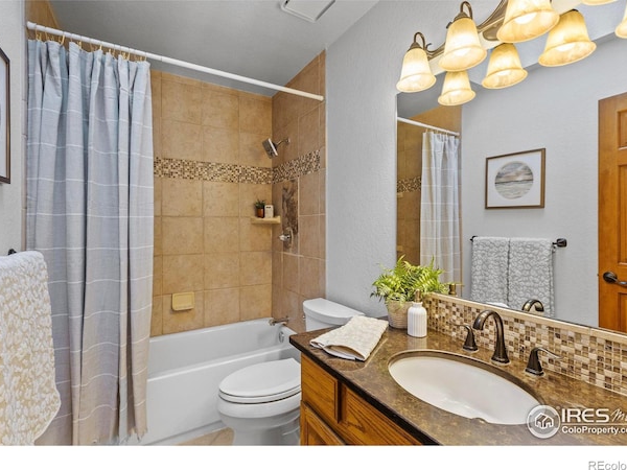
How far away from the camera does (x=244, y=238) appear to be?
2.59 metres

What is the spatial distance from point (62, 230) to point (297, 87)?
69.4 inches

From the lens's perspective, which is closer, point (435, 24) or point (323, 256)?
point (435, 24)

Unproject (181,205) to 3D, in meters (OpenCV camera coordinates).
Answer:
(-1.03, -0.23, 2.33)

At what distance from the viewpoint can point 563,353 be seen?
814 mm

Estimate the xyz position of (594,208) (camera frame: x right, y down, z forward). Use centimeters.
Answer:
(77, -7, 79)

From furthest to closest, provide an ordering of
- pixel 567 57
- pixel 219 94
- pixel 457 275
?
pixel 219 94 → pixel 457 275 → pixel 567 57

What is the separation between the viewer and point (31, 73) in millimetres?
1369

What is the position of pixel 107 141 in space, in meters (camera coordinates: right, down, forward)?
(-1.08, -0.49, 1.57)

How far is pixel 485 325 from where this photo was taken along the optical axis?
1.00 metres

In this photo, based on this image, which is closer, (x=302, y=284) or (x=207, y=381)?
(x=207, y=381)

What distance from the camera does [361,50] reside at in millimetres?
1627

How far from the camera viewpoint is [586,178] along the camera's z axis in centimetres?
80

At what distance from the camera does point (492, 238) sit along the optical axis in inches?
40.7

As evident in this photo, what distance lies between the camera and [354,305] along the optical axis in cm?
168

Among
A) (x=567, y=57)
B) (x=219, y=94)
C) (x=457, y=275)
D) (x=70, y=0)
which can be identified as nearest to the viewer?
(x=567, y=57)

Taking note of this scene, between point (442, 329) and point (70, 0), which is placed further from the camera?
point (70, 0)

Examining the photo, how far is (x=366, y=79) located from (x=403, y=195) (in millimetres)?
698

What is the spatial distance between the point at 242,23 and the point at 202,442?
245 cm

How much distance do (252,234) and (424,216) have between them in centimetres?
168

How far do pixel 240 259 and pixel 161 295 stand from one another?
65cm

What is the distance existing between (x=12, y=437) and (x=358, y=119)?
1754mm

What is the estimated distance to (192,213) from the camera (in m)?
2.37
